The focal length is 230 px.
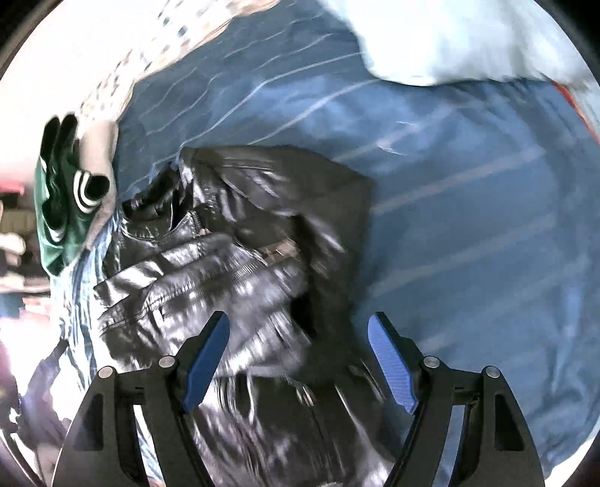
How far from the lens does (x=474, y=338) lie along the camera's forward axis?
0.389ft

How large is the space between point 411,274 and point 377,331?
0.061m

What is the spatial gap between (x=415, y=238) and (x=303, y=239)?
0.243 ft

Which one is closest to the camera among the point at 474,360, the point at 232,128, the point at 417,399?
the point at 417,399

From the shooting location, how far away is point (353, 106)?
152mm

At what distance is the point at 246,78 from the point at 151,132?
139 mm

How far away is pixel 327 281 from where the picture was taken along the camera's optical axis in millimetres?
144

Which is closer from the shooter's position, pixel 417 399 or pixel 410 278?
pixel 417 399

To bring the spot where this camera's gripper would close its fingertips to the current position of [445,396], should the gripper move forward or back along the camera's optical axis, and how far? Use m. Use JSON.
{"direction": "back", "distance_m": 0.079}

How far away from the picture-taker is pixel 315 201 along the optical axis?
0.146 metres

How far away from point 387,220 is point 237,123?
0.154 m

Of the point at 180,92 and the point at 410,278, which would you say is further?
the point at 180,92

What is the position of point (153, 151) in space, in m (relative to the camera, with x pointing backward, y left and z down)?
(-0.212, 0.169, -0.117)

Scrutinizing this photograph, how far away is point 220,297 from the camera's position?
0.489 feet

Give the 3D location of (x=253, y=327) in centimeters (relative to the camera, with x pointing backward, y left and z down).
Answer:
(-14.5, 2.9, 5.0)

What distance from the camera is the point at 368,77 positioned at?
0.490ft

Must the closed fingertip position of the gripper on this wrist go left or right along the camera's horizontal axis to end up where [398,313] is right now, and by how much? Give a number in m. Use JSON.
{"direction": "right", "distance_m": 0.065}

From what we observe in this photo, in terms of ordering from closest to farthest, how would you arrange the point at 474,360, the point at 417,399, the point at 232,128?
the point at 417,399, the point at 474,360, the point at 232,128

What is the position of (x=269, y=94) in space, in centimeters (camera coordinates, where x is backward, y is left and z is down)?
(-17.3, 2.5, -14.4)

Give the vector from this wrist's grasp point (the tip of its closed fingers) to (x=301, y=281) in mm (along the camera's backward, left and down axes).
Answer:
(-12, -1, -18)

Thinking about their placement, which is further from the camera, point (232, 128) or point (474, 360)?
point (232, 128)

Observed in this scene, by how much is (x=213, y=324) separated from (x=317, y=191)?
102 mm

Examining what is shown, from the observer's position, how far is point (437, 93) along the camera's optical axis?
0.434ft

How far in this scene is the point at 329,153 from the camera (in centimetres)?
15.6

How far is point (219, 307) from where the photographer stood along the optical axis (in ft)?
0.487

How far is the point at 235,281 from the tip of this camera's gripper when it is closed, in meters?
0.049

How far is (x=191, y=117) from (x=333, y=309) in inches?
9.29
